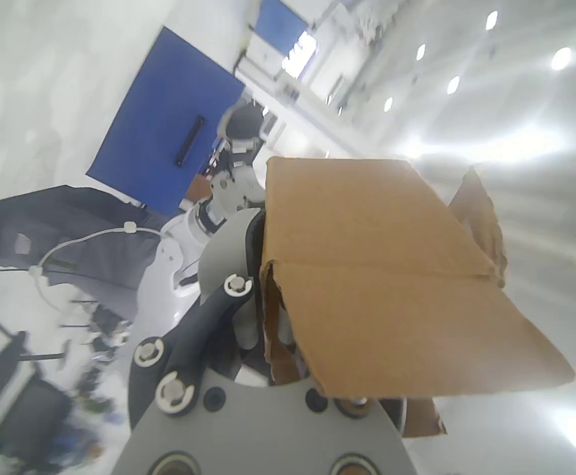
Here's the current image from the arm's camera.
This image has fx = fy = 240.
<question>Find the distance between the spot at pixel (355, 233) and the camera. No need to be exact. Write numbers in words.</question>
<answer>Four inches.</answer>
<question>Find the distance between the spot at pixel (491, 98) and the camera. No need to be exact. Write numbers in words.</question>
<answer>One hundred fifty-eight inches.</answer>
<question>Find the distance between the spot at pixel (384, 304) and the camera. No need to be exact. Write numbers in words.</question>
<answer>Three inches.</answer>
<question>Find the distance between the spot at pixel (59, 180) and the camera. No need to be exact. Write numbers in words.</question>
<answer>Fifteen inches.</answer>
